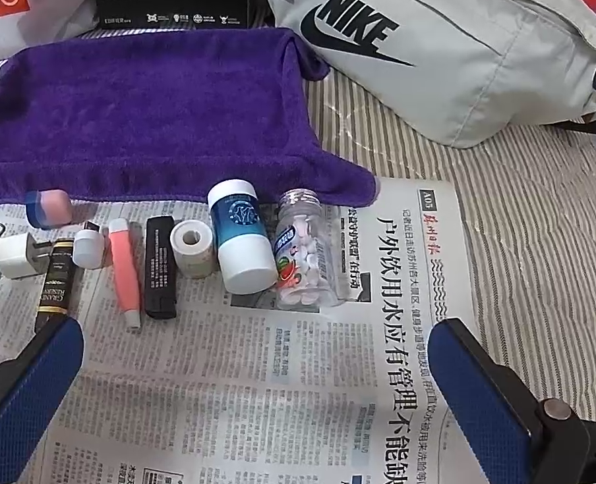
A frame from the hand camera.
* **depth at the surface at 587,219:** 13.5 inches
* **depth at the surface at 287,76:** 14.2 inches
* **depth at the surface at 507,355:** 10.2 inches
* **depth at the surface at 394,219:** 12.3 inches
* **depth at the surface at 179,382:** 8.9 inches
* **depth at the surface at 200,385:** 8.9 inches
